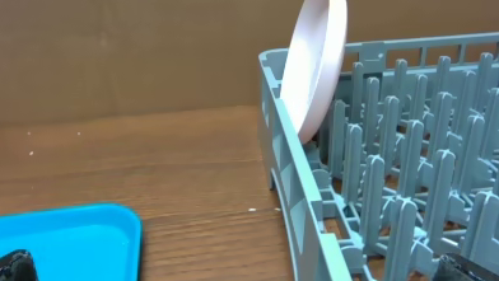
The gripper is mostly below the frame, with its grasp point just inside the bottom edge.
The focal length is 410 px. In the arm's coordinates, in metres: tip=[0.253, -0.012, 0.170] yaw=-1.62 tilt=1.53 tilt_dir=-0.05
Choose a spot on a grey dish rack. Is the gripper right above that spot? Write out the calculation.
Grey dish rack: pixel (444, 168)
Where the gripper would land: below the picture
Offset right in the picture ≈ 0.147 m
Offset up in the picture ≈ 0.185 m
Picture right, in the arm's axes = (cos(yaw), sin(yaw)) = (cos(-1.62), sin(-1.62)) = (-0.049, -0.999)
Picture up, in the arm's axes = (-sin(yaw), cos(yaw)) = (0.999, -0.049)
Move = offset right × picture right + offset up × picture up = 0.147 × (-0.049, -0.999) + 0.185 × (0.999, -0.049) = (0.178, -0.156) m
Target = tip + move = (0.253, -0.012) + (0.178, -0.156) = (0.431, -0.168) m
Distance to move = √(0.178² + (-0.156)²) = 0.237 m
Lined up (within 0.02 m)? 0.237 ≥ 0.02, so no
